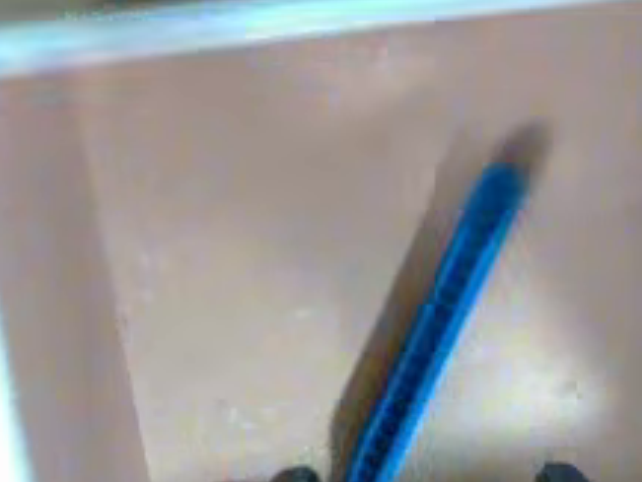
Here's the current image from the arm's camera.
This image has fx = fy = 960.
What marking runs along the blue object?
A row of dark ridges
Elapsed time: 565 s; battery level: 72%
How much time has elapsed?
The elapsed time is 565 seconds.
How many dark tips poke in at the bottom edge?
Two
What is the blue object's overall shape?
Elongated
how far away is the spot seen at (433, 347) from the camera in this shot
9.5 inches
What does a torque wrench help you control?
It helps you control how tightly a bolt or nut is turned.
